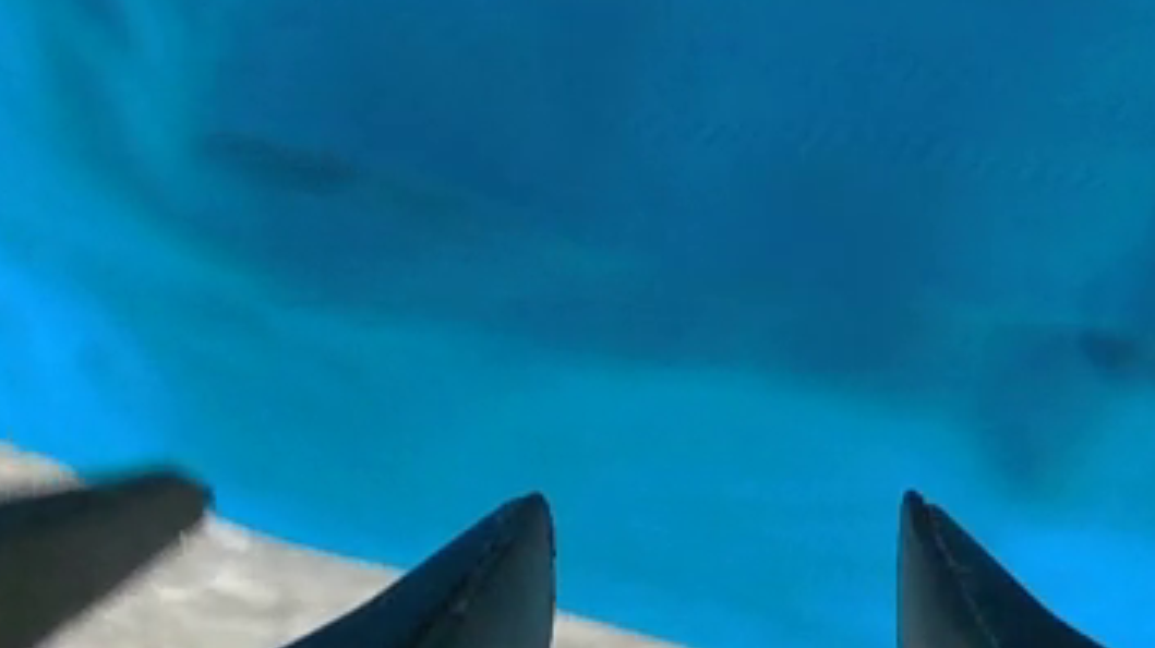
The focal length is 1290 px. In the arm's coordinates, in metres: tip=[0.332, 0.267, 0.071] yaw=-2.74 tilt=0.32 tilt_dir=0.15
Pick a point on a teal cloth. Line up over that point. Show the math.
Teal cloth: at (734, 63)
Spot straight below the gripper: (812, 315)
Gap right in the picture ≈ -0.005 m
Gap up in the picture ≈ 0.047 m
Picture right, in the arm's axes = (cos(yaw), sin(yaw)) = (cos(-2.74), sin(-2.74)) = (-0.920, -0.391)
Picture up, in the arm's axes = (-sin(yaw), cos(yaw)) = (0.391, -0.920)
Move = gap right × picture right + gap up × picture up = -0.005 × (-0.920, -0.391) + 0.047 × (0.391, -0.920) = (0.023, -0.041) m
Target = tip + move = (0.332, 0.267) + (0.023, -0.041) = (0.355, 0.226) m
Length of the move = √(0.023² + (-0.041)²) = 0.047 m
Lined up to begin with (within 0.02 m)? 0.047 ≥ 0.02, so no
